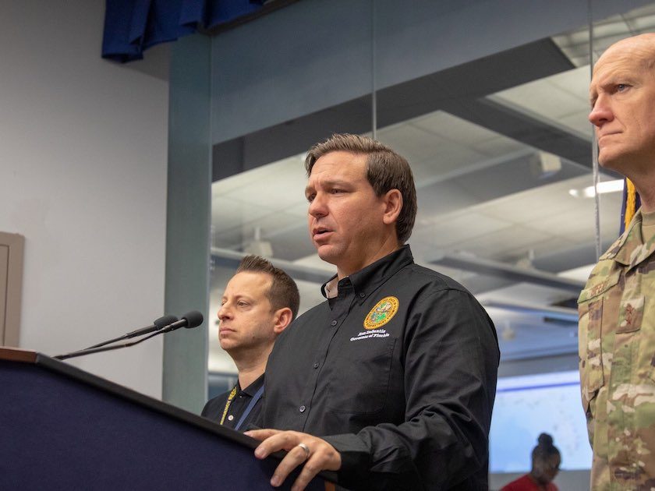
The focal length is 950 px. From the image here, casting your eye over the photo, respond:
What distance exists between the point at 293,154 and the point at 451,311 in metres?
3.13

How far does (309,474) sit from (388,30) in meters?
3.44

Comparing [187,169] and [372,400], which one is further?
[187,169]

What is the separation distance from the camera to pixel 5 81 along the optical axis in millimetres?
4483

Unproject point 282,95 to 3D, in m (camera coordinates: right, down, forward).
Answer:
(-0.23, -0.76, 4.84)

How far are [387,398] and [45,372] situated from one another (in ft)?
2.23

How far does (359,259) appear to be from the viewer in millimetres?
1954

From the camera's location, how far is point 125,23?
4.85 metres

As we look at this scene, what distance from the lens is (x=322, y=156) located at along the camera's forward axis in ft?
6.76

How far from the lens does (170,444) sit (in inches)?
48.6

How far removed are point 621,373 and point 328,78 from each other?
11.2 ft

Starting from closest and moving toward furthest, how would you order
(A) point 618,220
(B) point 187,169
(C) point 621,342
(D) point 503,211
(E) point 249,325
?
(C) point 621,342, (E) point 249,325, (A) point 618,220, (D) point 503,211, (B) point 187,169

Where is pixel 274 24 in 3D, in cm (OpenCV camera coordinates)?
(-28, -117, 501)

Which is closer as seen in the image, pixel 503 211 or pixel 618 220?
pixel 618 220

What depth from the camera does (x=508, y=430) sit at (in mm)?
4335

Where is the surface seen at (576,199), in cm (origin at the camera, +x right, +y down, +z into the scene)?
(95, -17, 358)

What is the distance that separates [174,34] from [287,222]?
1.09 meters

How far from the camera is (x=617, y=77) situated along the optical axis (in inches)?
59.3

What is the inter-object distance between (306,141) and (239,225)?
0.57 metres

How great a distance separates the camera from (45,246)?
4.45 metres

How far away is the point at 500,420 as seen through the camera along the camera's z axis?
4.40 meters

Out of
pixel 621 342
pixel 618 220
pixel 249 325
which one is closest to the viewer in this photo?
pixel 621 342
